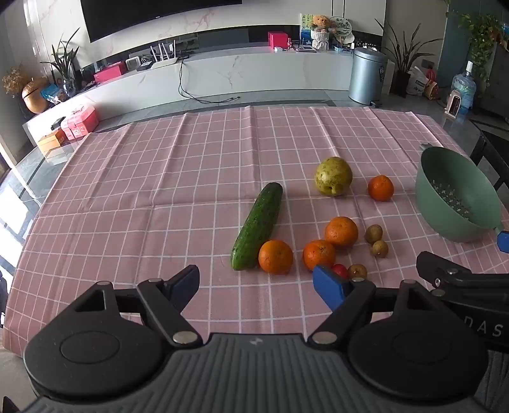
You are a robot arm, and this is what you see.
From the wrist camera view, can you tell which is longer in reality, the yellowish-green fruit at pixel x=333, y=177 or the big orange at pixel x=342, y=231? Answer: the yellowish-green fruit
To get to the cucumber in this view, which way must the yellowish-green fruit at pixel x=333, y=177 slide, left or right? Answer: left
Taking the big orange at pixel x=342, y=231 as the fixed target, in which direction, right or left, must the cucumber travel within the frame? Answer: right
Considering only width, is the cucumber too wide to pass between fingers opened to 0.6 inches? Answer: yes
